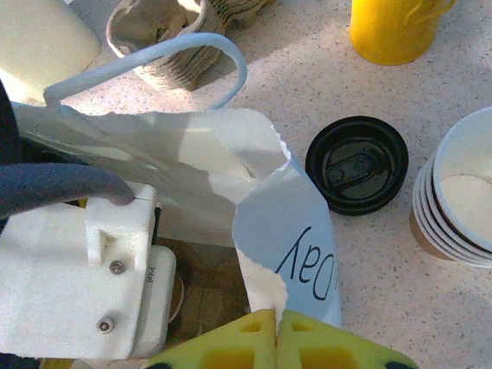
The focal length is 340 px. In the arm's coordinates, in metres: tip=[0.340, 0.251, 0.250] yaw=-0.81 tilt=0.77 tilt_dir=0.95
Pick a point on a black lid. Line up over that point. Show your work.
Black lid: pixel (357, 158)
Spot straight below the gripper: (320, 310)
Error right in the image ≈ 0.043 m
Error up in the image ≈ 0.136 m
Image right, in the arm's axes = (cos(yaw), sin(yaw)) = (cos(-0.81), sin(-0.81)) = (0.689, -0.724)
Image up, in the arm's axes = (-sin(yaw), cos(yaw)) = (0.724, 0.689)
Move = error right * image right + error up * image up = 0.043 * (0.689, -0.724) + 0.136 * (0.724, 0.689) = (0.128, 0.063) m
Goal = tip + move = (0.340, 0.251) + (0.128, 0.063) = (0.468, 0.314) m
Distance to move = sqrt(0.128^2 + 0.063^2) = 0.143 m
Lined up before moving (within 0.02 m)? 0.143 >= 0.02, so no
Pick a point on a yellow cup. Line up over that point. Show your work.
Yellow cup: pixel (394, 21)
Spot straight below the gripper: (320, 310)
Error right in the image ≈ 0.082 m
Error up in the image ≈ 0.252 m
Image right, in the arm's axes = (cos(yaw), sin(yaw)) = (cos(-0.81), sin(-0.81)) = (0.689, -0.724)
Image up, in the arm's axes = (-sin(yaw), cos(yaw)) = (0.724, 0.689)
Move = error right * image right + error up * image up = 0.082 * (0.689, -0.724) + 0.252 * (0.724, 0.689) = (0.239, 0.114) m
Goal = tip + move = (0.340, 0.251) + (0.239, 0.114) = (0.579, 0.365) m
Distance to move = sqrt(0.239^2 + 0.114^2) = 0.265 m
Lined up before moving (within 0.02 m)? 0.265 >= 0.02, so no
